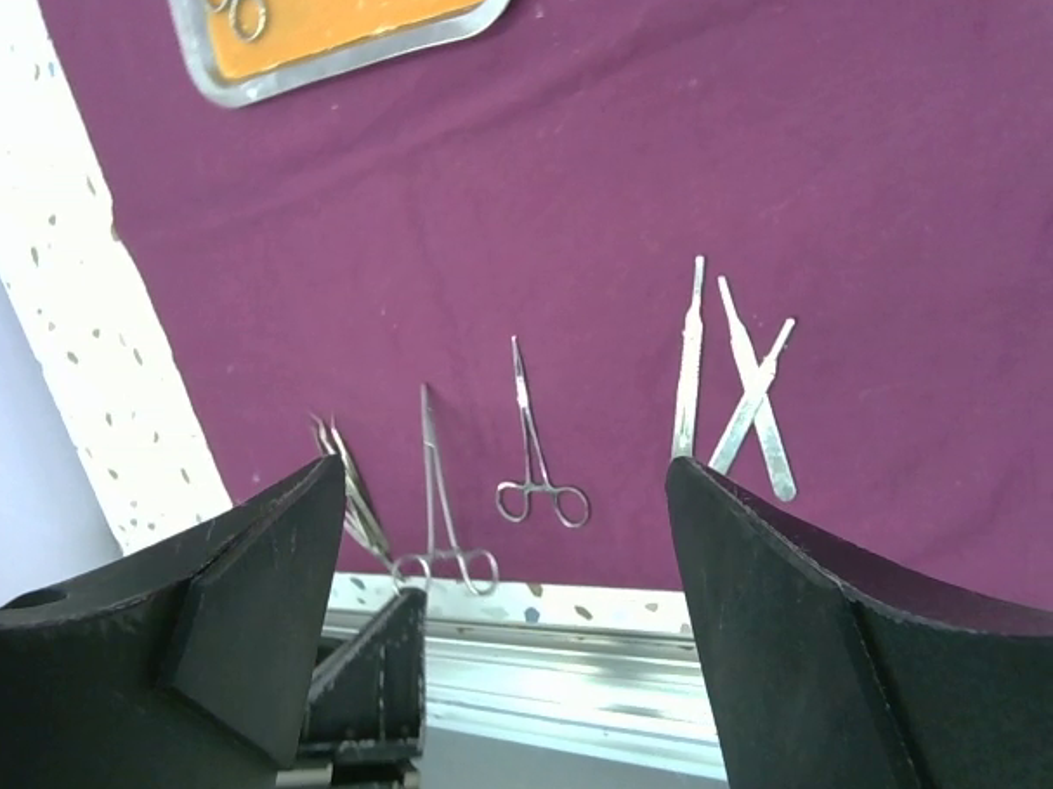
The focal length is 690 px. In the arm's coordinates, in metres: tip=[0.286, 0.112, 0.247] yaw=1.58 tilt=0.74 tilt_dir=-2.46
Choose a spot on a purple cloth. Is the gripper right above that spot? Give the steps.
Purple cloth: pixel (831, 129)
Spot straight below the gripper: (741, 299)
Offset right in the picture: about 0.033 m
Offset up in the picture: about 0.080 m
Picture right, in the arm's axes = (cos(yaw), sin(yaw)) = (cos(1.58), sin(1.58)) = (-0.009, 1.000)
Picture up, in the arm's axes = (-sin(yaw), cos(yaw)) = (-1.000, -0.009)
Move = offset right * picture right + offset up * picture up = 0.033 * (-0.009, 1.000) + 0.080 * (-1.000, -0.009) = (-0.080, 0.032) m
Goal = tip + move = (0.286, 0.112) + (-0.080, 0.032) = (0.206, 0.144) m
Distance to move = sqrt((-0.080)^2 + 0.032^2) = 0.086 m
Lined up (within 0.02 m)? 0.086 >= 0.02, so no
